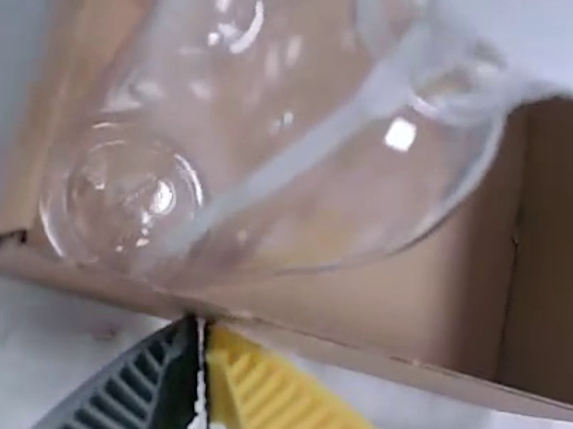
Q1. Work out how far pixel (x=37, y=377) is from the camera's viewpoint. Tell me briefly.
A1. It's roughly 14.0 centimeters from the lens.

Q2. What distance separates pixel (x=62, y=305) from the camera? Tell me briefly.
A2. Depth: 14.7 centimeters.

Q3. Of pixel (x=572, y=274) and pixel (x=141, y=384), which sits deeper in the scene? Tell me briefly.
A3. My answer is pixel (x=572, y=274).

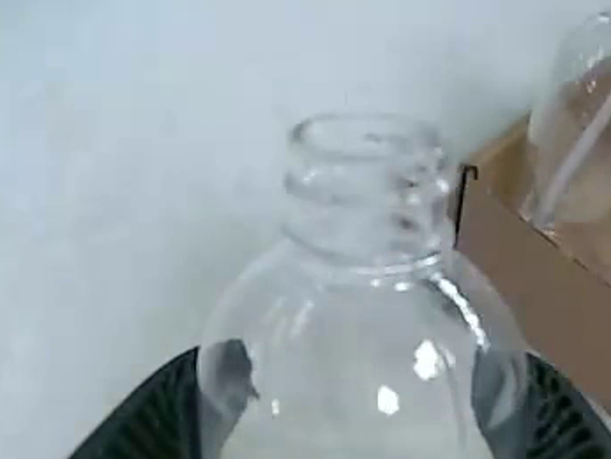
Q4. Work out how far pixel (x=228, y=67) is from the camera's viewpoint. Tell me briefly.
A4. It's roughly 34.3 centimeters from the lens.

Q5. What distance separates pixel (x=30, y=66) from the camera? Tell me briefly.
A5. Depth: 35.1 centimeters.

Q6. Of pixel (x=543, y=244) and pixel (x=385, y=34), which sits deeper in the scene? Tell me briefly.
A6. My answer is pixel (x=385, y=34).

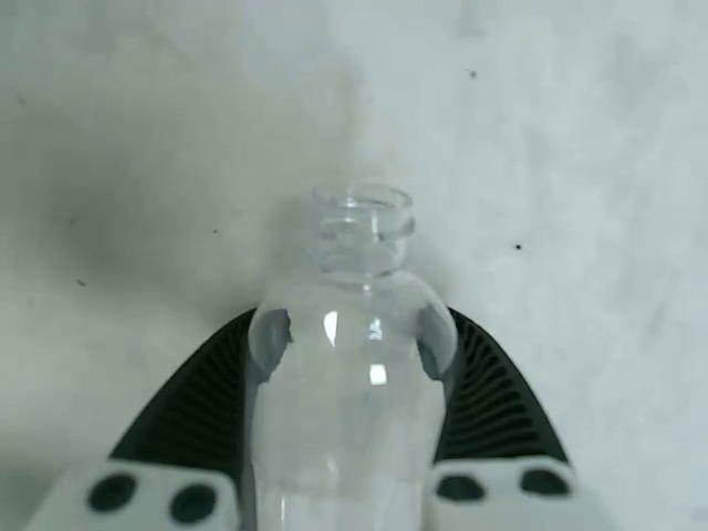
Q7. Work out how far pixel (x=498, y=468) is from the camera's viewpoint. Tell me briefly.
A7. It's roughly 8.1 centimeters from the lens.

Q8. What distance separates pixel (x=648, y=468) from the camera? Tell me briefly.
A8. Depth: 14.6 centimeters.

